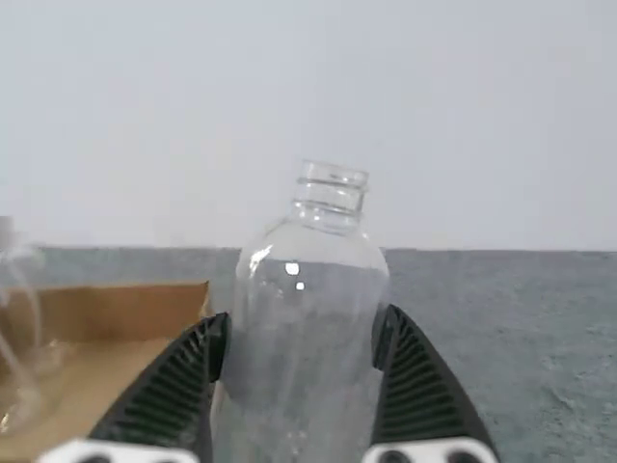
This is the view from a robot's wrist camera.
### the camera and pixel (307, 286) more than 200 millimeters apart?
A) Yes
B) No
B

### How far from the camera would you say pixel (116, 391) is?
A) 144 millimeters
B) 304 millimeters
C) 210 millimeters
D) 442 millimeters
B

### Is it more than 400 millimeters from the camera to pixel (555, 442)?
A) Yes
B) No
B

### How far into the scene is pixel (106, 258), counting from the camera?
A) 865 millimeters
B) 480 millimeters
B

### Based on this photo, what's the distance between pixel (116, 391) and pixel (106, 258)?
A) 214 millimeters
B) 365 millimeters
A

### depth from camera for pixel (206, 206)
A) 477 millimeters
B) 324 millimeters
A

